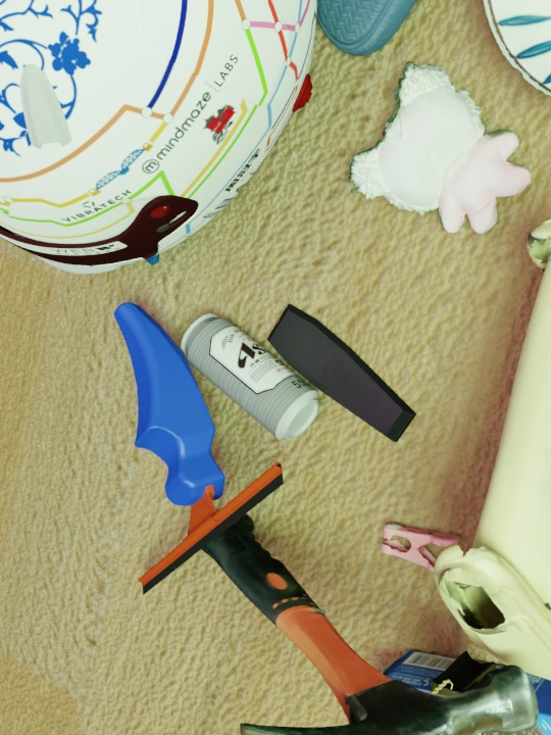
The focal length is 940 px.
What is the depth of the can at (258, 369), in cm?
67.6
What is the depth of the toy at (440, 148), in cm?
59.9
